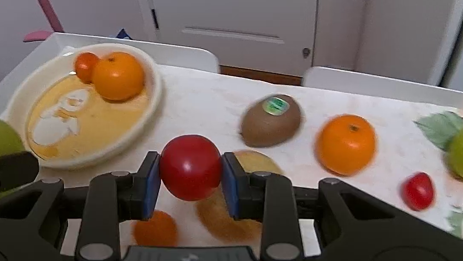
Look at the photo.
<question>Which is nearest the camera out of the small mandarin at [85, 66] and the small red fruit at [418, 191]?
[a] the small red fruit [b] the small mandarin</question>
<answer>a</answer>
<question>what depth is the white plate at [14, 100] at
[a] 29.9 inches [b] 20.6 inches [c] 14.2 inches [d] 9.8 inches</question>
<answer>c</answer>
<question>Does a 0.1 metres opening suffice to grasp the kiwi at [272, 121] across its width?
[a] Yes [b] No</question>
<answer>a</answer>
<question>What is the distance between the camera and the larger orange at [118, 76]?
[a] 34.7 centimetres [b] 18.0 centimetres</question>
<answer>a</answer>
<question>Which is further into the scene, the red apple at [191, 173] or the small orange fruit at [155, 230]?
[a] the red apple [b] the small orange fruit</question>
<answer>b</answer>
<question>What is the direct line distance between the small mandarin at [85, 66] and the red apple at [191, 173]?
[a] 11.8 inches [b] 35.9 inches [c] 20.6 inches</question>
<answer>a</answer>
